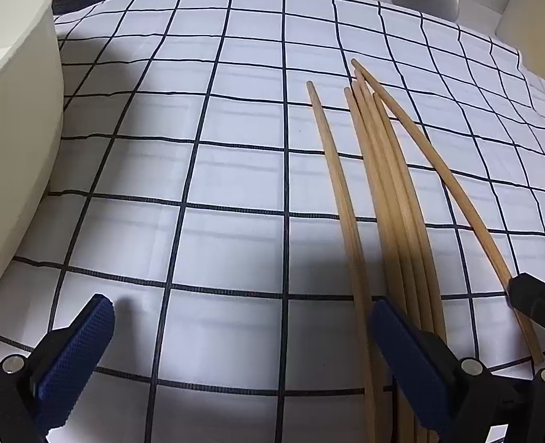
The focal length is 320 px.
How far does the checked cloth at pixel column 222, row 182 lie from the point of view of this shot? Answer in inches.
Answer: 6.0 in.
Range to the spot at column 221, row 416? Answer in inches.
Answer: I'd estimate 4.0 in.
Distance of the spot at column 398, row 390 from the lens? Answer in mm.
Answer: Its depth is about 111 mm.
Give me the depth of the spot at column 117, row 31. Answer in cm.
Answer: I'd estimate 21.3 cm.
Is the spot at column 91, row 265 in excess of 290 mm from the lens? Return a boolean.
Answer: False
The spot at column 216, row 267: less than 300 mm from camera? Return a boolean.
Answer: True
